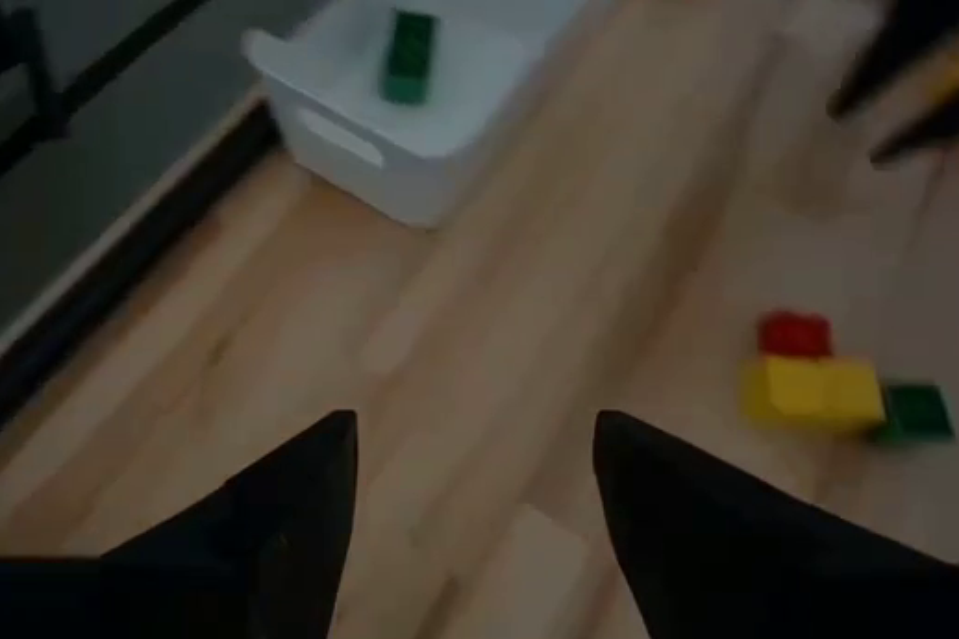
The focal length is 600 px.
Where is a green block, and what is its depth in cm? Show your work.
Location: (415, 80)
Edge pixels: (387, 55), (433, 62)
Size in the image = √((433 - 387)² + (62 - 55)²) = 47 px
Real size ≈ 3.1 cm
Distance from the camera = focal length · real size / size in the image = 600 · 3.1 / 47 = 39.6 cm
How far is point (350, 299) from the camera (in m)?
0.357
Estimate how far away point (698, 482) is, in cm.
7.5
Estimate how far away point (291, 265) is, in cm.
36.4
